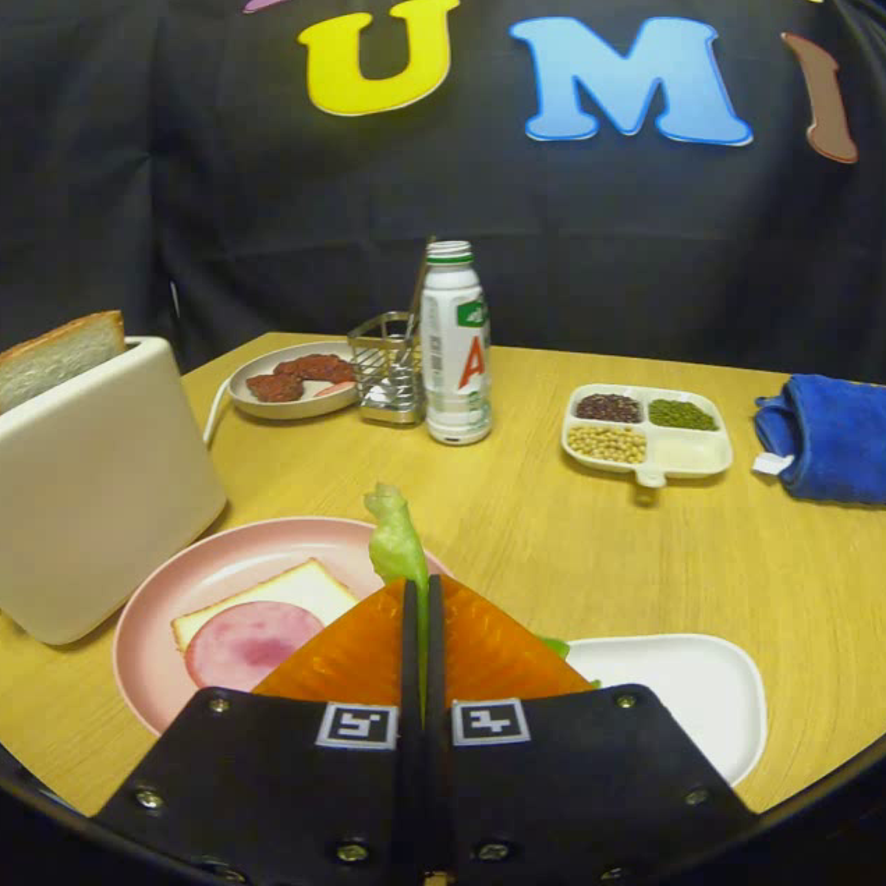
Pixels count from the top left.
If the arm picks up the cream toaster and sets it down on the white bottle seen at column 456, row 350, is its sideways motion in the image rightward?
yes

Asked which side of the cream toaster the white bottle seen at column 456, row 350 is on, which answer would be the truth, left or right?
right

If a grayscale depth render shows close things white and distant things black, which would be whiter, the white bottle seen at column 456, row 350 or the cream toaster?
the cream toaster

Which way should the camera pan to bring the pink plate seen at column 191, row 580 to the centre of the view, left or right?
left

A caption banner slides in from one edge of the photo. From which edge, bottom or top, must it come to cover the white bottle seen at column 456, row 350 before the cream toaster?
top

Sweeping your gaze up the frame from its lower edge, which would you notice first, the white bottle seen at column 456, row 350 or the cream toaster?
the cream toaster

